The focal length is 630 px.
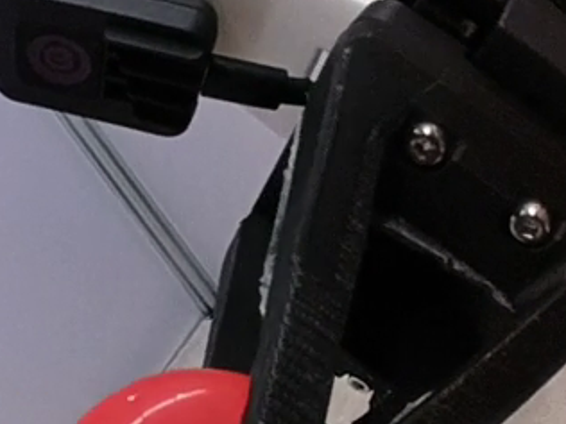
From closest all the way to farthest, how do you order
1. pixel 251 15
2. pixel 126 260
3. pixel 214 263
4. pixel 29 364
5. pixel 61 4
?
pixel 61 4, pixel 251 15, pixel 29 364, pixel 126 260, pixel 214 263

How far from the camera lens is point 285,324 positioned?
8.8cm

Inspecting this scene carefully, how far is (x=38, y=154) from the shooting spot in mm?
816

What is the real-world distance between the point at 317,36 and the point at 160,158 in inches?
29.61

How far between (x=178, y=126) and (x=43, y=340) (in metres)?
0.68

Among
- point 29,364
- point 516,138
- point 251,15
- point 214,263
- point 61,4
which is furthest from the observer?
point 214,263

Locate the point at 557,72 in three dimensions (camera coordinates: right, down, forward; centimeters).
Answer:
(4.6, -2.3, 9.8)

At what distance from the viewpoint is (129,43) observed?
0.12 metres

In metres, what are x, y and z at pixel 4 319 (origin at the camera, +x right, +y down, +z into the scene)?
(-0.335, 0.131, 0.706)

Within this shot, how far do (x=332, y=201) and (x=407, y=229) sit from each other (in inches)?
0.71

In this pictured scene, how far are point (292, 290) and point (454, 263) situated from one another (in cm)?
3.2

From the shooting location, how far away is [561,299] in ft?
0.31

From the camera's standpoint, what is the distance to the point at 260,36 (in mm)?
141

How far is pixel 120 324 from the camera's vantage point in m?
0.84

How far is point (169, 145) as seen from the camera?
0.85m

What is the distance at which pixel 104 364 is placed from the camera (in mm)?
799

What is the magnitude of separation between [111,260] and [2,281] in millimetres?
176

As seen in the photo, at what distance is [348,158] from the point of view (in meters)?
0.10

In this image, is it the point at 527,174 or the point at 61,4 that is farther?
the point at 61,4

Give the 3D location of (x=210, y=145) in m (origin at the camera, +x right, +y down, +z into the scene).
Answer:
(-0.094, -0.087, 0.824)

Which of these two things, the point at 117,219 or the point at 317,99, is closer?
the point at 317,99

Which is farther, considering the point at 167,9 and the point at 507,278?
the point at 167,9

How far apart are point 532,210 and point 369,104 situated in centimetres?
3.1
